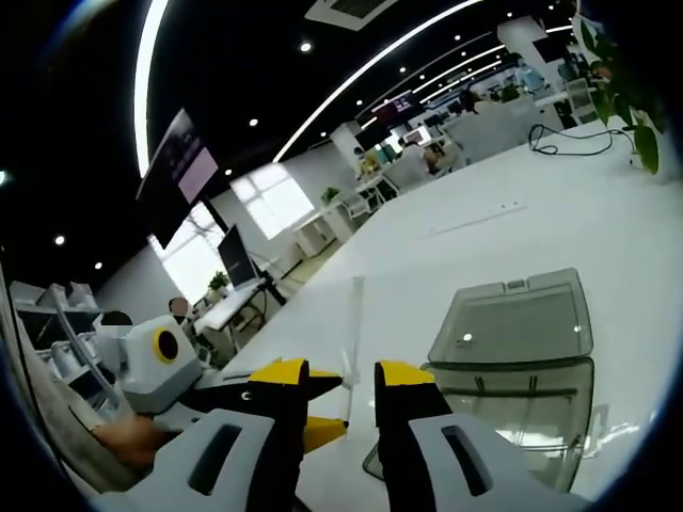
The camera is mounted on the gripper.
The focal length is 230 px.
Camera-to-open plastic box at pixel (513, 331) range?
About 0.5 feet
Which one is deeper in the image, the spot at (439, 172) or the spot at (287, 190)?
The spot at (287, 190)
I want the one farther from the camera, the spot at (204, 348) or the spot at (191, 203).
The spot at (204, 348)
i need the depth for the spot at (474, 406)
About 0.5 feet
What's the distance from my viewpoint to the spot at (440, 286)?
About 1.1 feet
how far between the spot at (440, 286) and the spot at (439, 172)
About 6.7 feet
